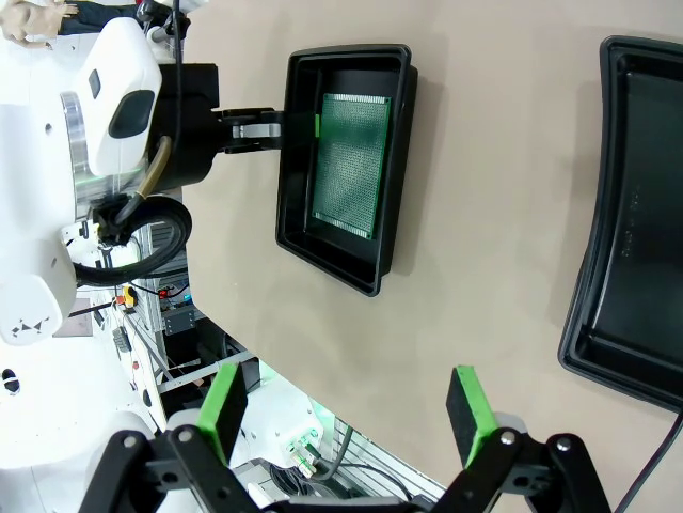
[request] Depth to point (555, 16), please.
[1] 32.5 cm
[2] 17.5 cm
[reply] [2]
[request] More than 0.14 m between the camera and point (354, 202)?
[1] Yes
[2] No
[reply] [1]
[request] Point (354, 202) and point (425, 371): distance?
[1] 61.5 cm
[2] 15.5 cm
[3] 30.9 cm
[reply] [2]
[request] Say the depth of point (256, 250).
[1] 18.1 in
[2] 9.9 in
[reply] [1]
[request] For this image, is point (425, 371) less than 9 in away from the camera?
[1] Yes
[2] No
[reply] [2]
